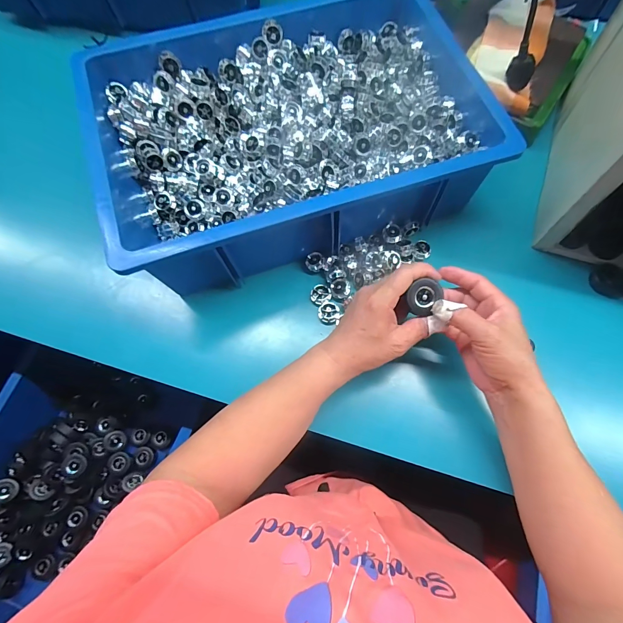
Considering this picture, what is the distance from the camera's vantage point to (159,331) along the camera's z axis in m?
0.44

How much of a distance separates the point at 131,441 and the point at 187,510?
17.13 inches

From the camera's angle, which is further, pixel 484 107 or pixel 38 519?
pixel 38 519

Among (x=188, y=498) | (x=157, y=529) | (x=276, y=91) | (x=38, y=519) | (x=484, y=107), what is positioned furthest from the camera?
(x=38, y=519)

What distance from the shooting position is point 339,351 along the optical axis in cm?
32.8

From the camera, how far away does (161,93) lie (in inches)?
18.30

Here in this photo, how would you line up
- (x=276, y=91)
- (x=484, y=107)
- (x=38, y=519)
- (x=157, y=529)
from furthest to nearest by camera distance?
(x=38, y=519) → (x=276, y=91) → (x=484, y=107) → (x=157, y=529)

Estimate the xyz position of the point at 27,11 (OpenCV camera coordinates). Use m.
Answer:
(-0.482, -0.509, 0.659)

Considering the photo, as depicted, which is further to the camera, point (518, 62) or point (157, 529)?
point (518, 62)

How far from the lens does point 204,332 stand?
0.47 m

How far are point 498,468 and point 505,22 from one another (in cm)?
62.4

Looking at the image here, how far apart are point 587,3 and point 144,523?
3.307 feet

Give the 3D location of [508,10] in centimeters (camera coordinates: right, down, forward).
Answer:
(30.0, -44.8, 51.0)

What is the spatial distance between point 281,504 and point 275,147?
1.332 feet

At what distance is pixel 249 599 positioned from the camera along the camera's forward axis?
0.19m

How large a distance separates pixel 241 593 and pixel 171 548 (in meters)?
0.07

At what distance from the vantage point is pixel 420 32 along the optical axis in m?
0.48

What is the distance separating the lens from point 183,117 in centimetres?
46.1

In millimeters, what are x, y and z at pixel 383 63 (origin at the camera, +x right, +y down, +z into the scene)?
(108, -351, 497)

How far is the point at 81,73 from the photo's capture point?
1.497 feet

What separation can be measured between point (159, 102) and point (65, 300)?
281 millimetres

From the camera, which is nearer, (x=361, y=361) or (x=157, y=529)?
(x=157, y=529)

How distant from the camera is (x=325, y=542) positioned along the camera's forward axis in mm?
231
